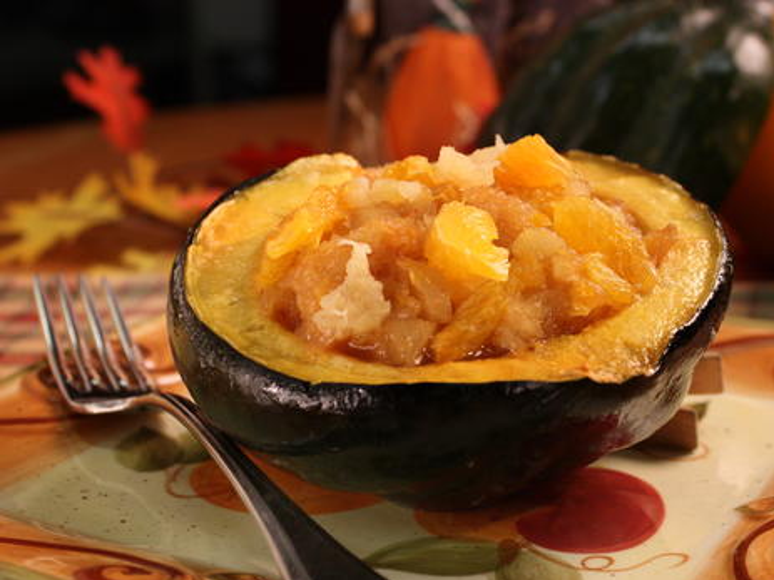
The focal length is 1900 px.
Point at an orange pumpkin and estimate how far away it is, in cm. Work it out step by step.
Position in the image: (438, 94)
Opposite edges: (395, 159), (473, 34)
Size in the image = √((473 - 395)² + (159 - 34)²) = 147 px
Real size ≈ 7.0 cm
Depth = focal length · real size / size in the image = 1900 · 7.0 / 147 = 90.5 cm
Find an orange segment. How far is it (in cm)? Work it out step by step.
Position in the image: (604, 238)
Opposite edges: (555, 203), (656, 279)
Size in the image = √((656 - 555)² + (279 - 203)²) = 126 px
Real size ≈ 3.1 cm
Depth = focal length · real size / size in the image = 1900 · 3.1 / 126 = 46.7 cm
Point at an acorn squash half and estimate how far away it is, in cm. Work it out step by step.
Position in the image: (445, 400)
Opposite edges: (179, 370), (706, 345)
Size in the image = √((706 - 179)² + (370 - 345)²) = 528 px
Real size ≈ 12.6 cm
Depth = focal length · real size / size in the image = 1900 · 12.6 / 528 = 45.3 cm
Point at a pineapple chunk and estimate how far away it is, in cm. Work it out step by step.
Position in the image: (351, 301)
Opposite edges: (333, 343), (368, 246)
Size in the image = √((368 - 333)² + (343 - 246)²) = 103 px
Real size ≈ 2.5 cm
Depth = focal length · real size / size in the image = 1900 · 2.5 / 103 = 46.1 cm
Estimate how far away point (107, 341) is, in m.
0.578
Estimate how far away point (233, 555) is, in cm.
45.8
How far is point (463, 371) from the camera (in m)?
0.439
